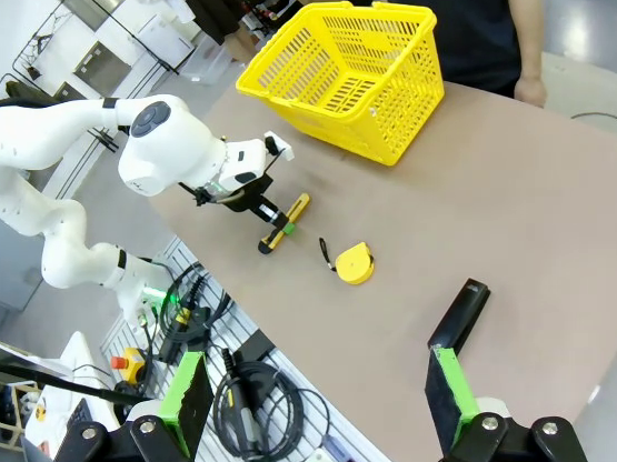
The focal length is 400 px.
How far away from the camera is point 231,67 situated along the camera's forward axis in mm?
3174

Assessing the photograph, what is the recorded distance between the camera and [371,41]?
28.99 inches

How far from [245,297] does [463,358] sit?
1.398 ft

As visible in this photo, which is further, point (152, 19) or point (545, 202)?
point (152, 19)

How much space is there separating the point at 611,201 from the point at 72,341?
5.071 feet

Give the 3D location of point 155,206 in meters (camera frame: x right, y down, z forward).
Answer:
(-0.440, -0.072, 1.105)

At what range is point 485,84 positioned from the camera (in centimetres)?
81.6

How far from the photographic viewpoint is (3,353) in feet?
2.613

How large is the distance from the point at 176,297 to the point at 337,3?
84.9 centimetres

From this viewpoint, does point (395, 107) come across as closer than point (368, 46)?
Yes

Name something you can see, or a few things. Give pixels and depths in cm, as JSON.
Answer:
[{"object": "basket", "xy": [340, 62], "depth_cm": 87.1}]

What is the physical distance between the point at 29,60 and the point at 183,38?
5.361 feet

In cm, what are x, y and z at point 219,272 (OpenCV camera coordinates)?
(-18.7, 8.8, 83.6)

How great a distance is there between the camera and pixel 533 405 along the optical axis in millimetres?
422

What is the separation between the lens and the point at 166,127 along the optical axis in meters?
0.526

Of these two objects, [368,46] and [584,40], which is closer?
[368,46]

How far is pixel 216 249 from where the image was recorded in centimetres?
87.6

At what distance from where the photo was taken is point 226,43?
2.359 m
